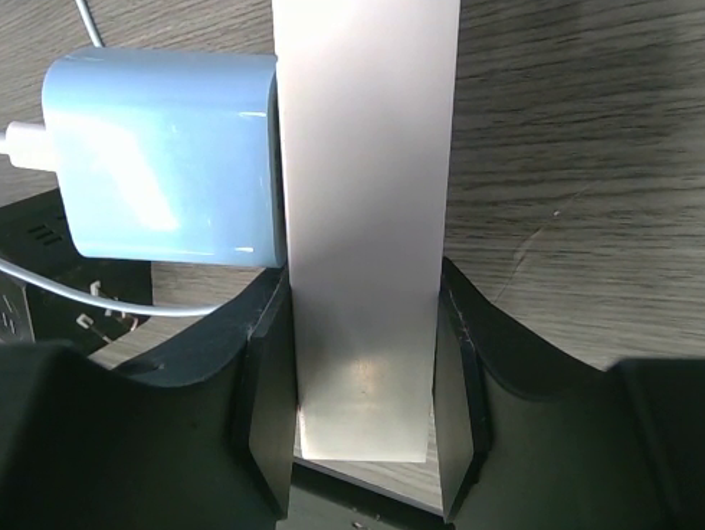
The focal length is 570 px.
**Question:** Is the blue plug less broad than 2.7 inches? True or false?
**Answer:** true

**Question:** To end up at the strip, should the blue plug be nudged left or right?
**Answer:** right

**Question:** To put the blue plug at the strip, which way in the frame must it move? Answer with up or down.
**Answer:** up

